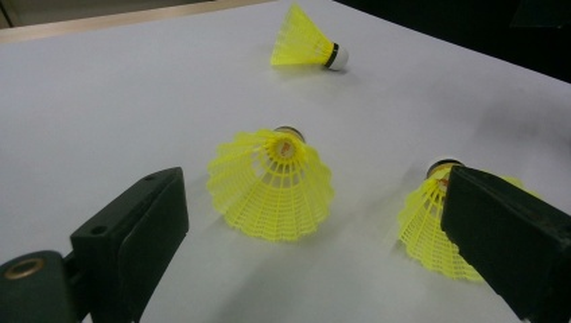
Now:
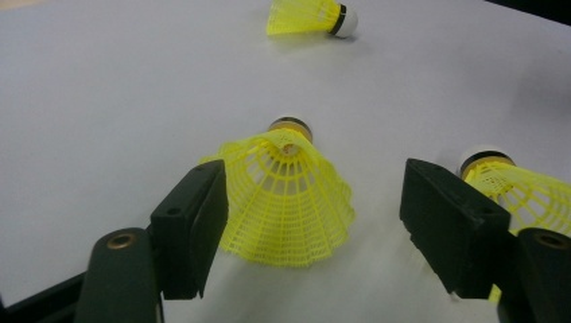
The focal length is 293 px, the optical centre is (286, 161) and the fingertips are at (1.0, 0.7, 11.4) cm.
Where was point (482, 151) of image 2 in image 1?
[444, 159]
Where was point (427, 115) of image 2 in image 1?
[404, 132]
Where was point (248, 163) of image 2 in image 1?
[252, 160]
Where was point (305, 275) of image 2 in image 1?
[294, 248]
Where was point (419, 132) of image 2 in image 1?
[396, 145]
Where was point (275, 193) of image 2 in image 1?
[273, 186]
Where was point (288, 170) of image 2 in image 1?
[284, 169]
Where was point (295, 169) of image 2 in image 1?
[290, 168]
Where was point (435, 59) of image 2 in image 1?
[414, 91]
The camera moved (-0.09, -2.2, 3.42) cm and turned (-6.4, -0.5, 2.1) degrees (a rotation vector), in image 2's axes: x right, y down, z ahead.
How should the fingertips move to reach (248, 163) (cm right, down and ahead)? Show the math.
Same point in image 1: (252, 160)
Lens distortion: small
With the camera's turn undone = (252, 160) rotated by (6.4, 0.5, -2.1) degrees = (254, 128)
Disparity in y = 128 - 163 = -35 px
Pixels from centre = 128 - 161 = -33 px
Depth = (focal length × move down - pixels from centre × move ahead) / disparity = (293 × (-2.2) - (-33) × 3.42) / (-35) = (-644.6 - (-112.86)) / (-35) = -531.74 / (-35) = 15.2 cm
Right of the camera = (x - centre x) × depth / focal length = (248 - 286) × 15.2 / 293 = -2.0 cm
Down from the camera = (y - centre y) × depth / focal length = (163 - 161) × 15.2 / 293 = 0.1 cm
Offset = (right, down, depth) - fingertips = (-2.0, 0.1, 15.2) - (1.0, 0.7, 11.4) = (-3.0, -0.6, 3.8) cm
Is that point where the fingertips would close? no
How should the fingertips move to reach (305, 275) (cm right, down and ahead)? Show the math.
Same point in image 1: (294, 248)
Lens distortion: small
With the camera's turn undone = (294, 248) rotated by (6.4, 0.5, -2.1) degrees = (299, 213)
Disparity in y = 213 - 275 = -62 px
Pixels from centre = 213 - 161 = 52 px
Depth = (focal length × move down - pixels from centre × move ahead) / disparity = (293 × (-2.2) - 52 × 3.42) / (-62) = (-644.6 - 177.84) / (-62) = -822.44 / (-62) = 13.3 cm
Right of the camera = (x - centre x) × depth / focal length = (305 - 286) × 13.3 / 293 = 0.9 cm
Down from the camera = (y - centre y) × depth / focal length = (275 - 161) × 13.3 / 293 = 5.2 cm
Offset = (right, down, depth) - fingertips = (0.9, 5.2, 13.3) - (1.0, 0.7, 11.4) = (-0.1, 4.5, 1.9) cm
Is that point where the fingertips would close? no
